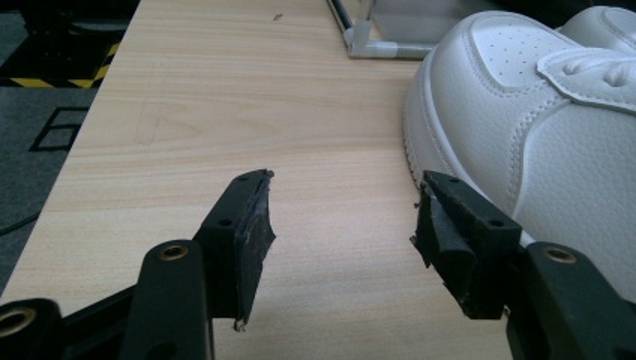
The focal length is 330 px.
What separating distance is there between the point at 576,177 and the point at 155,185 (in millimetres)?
163

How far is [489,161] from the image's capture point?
126 mm

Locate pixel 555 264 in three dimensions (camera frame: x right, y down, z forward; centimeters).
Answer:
(4.6, 1.6, 6.3)

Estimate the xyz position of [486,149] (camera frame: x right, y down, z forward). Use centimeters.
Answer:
(6.7, -1.2, 12.9)

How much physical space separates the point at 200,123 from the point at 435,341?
0.152m

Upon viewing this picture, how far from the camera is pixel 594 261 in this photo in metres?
0.097

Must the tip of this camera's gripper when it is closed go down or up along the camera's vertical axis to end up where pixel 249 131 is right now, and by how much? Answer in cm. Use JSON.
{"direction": "up", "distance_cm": 2.9}

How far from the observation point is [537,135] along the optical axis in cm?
11.5

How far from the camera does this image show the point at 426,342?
0.381 feet

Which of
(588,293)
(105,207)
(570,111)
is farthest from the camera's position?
(105,207)

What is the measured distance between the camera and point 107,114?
0.572 ft

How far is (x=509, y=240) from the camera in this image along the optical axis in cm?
7.0

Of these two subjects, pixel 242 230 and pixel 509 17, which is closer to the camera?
pixel 242 230

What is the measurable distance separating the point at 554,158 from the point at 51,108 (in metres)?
1.341

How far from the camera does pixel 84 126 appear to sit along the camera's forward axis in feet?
0.548

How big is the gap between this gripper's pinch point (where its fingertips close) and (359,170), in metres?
0.058

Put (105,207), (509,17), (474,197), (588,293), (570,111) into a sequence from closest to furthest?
(588,293)
(474,197)
(570,111)
(105,207)
(509,17)

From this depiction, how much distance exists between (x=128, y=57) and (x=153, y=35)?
34 millimetres

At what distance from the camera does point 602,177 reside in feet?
0.324

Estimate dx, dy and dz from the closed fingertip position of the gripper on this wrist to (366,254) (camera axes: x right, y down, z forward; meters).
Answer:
(0.011, 0.029, 0.025)

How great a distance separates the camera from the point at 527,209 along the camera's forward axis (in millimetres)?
112

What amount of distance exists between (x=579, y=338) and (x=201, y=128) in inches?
6.75

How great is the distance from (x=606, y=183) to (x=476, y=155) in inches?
1.68

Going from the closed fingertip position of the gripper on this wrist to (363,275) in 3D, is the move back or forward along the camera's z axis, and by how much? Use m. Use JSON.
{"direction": "forward", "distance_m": 0.019}

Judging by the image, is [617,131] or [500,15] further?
[500,15]

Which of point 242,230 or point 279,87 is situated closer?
point 242,230

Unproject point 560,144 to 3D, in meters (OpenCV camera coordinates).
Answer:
(0.082, -0.012, 0.109)
